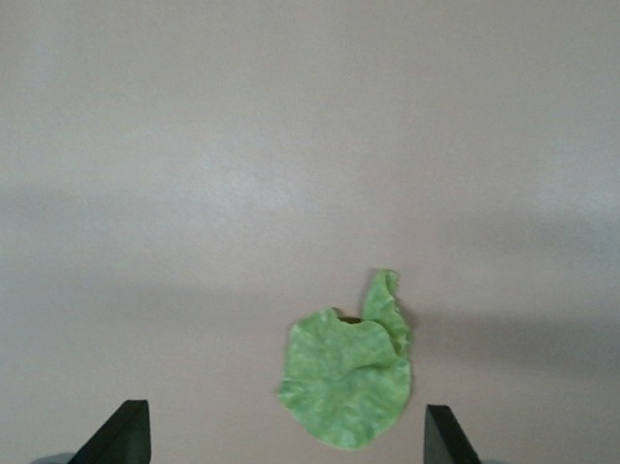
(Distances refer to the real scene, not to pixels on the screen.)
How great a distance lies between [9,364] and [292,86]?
36.7cm

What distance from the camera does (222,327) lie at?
397mm

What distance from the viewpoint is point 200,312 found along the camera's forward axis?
1.312 ft

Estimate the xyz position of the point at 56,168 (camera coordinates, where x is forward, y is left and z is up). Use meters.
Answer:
(0.418, 0.225, 0.057)

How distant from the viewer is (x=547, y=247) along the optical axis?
1.138 ft

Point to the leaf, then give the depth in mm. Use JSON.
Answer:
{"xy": [350, 373], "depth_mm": 374}

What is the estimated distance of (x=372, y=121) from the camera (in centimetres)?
36.6

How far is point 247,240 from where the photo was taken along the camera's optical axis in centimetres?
38.9

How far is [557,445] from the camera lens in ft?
1.154

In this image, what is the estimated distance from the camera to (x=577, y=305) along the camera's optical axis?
1.132ft

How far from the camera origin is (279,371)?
389 millimetres

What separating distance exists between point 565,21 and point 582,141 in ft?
0.287

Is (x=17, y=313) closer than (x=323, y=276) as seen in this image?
No

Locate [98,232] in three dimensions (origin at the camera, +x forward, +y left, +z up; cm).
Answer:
(41.3, 18.6, 0.0)

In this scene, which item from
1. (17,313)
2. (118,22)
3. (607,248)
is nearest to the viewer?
(607,248)

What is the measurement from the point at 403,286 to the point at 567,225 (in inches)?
5.09

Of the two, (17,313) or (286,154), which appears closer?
(286,154)
